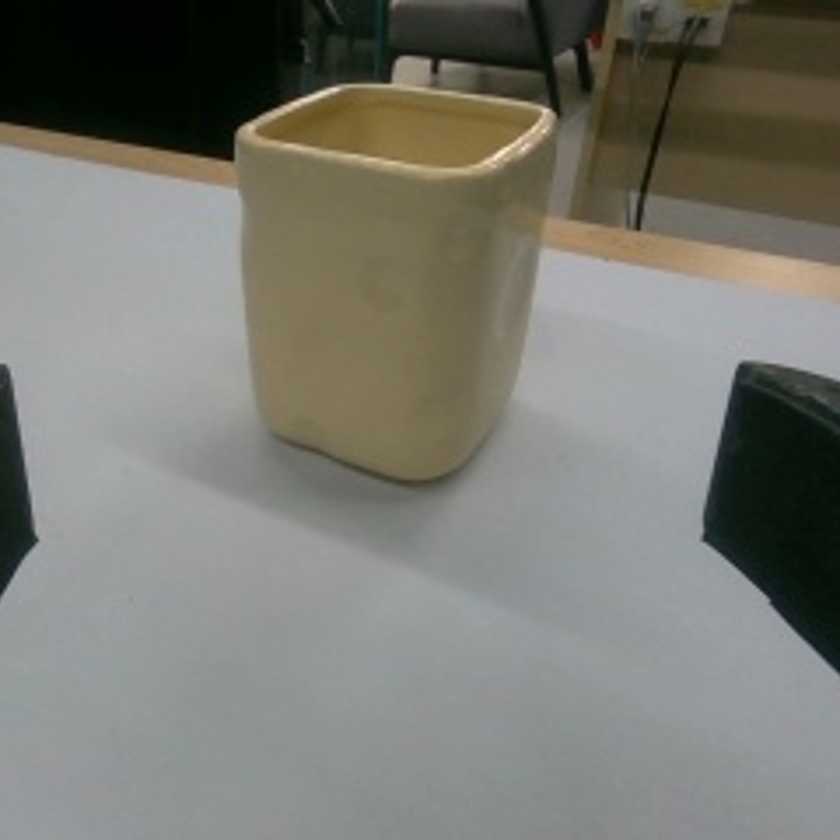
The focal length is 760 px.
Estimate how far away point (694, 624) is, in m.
0.213
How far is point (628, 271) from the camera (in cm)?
39.9
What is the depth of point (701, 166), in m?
1.401
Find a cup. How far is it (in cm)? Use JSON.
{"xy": [393, 176], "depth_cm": 19.9}
